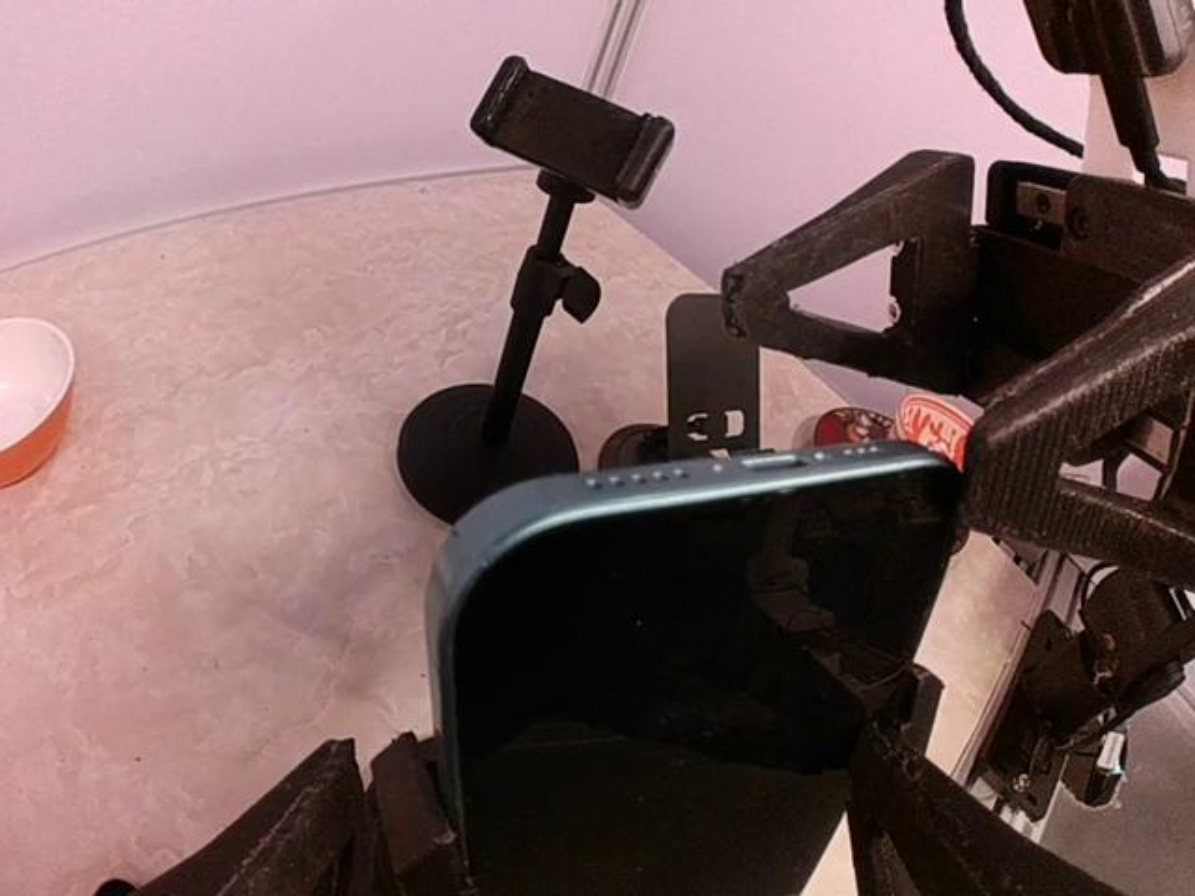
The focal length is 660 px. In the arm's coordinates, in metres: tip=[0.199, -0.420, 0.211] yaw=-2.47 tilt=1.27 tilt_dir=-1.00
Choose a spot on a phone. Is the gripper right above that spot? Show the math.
Phone: pixel (669, 644)
Spot straight below the gripper: (607, 775)
Offset right in the image ≈ -0.007 m, ignoring height (the point only appears right of the landing spot because of the viewpoint)
Offset up in the image ≈ 0.003 m
Image right, in the arm's axes = (cos(yaw), sin(yaw)) = (cos(-2.47), sin(-2.47)) = (-0.783, -0.622)
Image up, in the arm's axes = (-sin(yaw), cos(yaw)) = (0.622, -0.783)
Move = offset right · image right + offset up · image up = -0.007 · (-0.783, -0.622) + 0.003 · (0.622, -0.783) = (0.007, 0.002) m
New position = tip + move = (0.199, -0.420) + (0.007, 0.002) = (0.206, -0.418) m
Length of the move = √(0.007² + 0.002²) = 0.007 m
Lined up (within 0.02 m)? 0.007 < 0.02, so yes
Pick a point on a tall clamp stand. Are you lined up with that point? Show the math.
Tall clamp stand: pixel (475, 439)
Spot straight below the gripper: (607, 775)
Offset right in the image ≈ -0.019 m
Offset up in the image ≈ 0.257 m
Image right, in the arm's axes = (cos(yaw), sin(yaw)) = (cos(-2.47), sin(-2.47)) = (-0.783, -0.622)
Image up, in the arm's axes = (-sin(yaw), cos(yaw)) = (0.622, -0.783)
Move = offset right · image right + offset up · image up = -0.019 · (-0.783, -0.622) + 0.257 · (0.622, -0.783) = (0.175, -0.189) m
New position = tip + move = (0.199, -0.420) + (0.175, -0.189) = (0.374, -0.609) m
Length of the move = √(0.175² + (-0.189)²) = 0.258 m
Lined up (within 0.02 m)? 0.258 ≥ 0.02, so no
